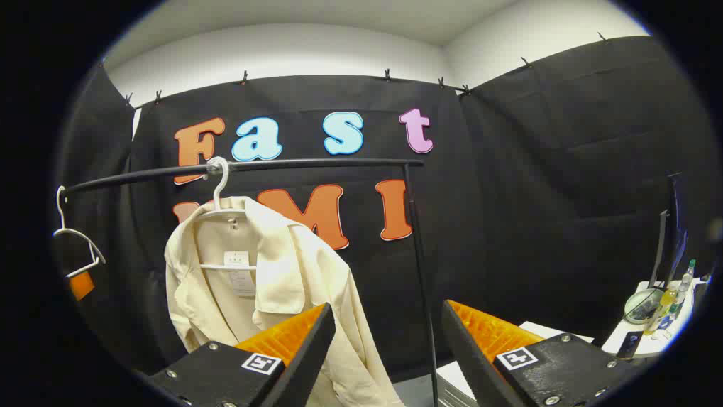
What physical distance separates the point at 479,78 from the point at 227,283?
93.30 inches

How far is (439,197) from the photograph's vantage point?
1.171 metres

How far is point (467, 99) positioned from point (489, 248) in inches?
44.59

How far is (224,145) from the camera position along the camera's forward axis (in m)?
0.916

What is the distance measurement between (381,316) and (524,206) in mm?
1027

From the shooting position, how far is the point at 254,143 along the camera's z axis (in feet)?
3.131

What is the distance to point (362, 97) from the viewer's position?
1101 millimetres

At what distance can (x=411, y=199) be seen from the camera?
0.532m

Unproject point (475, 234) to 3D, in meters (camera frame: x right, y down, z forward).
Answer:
(0.684, 0.216, 1.225)

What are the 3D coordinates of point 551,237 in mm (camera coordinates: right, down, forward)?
(962, 201, 839)

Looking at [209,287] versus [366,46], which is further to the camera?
[366,46]

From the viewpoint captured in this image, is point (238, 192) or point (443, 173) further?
point (443, 173)

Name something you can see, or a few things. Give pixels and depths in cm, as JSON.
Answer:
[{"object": "jacket", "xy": [282, 299], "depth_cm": 24.4}]

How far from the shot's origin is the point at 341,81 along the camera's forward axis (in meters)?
1.088

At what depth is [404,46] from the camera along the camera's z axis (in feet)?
5.456

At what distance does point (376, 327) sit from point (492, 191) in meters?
1.118

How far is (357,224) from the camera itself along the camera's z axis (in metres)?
1.051

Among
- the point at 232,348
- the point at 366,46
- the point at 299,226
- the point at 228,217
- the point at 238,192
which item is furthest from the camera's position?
the point at 366,46
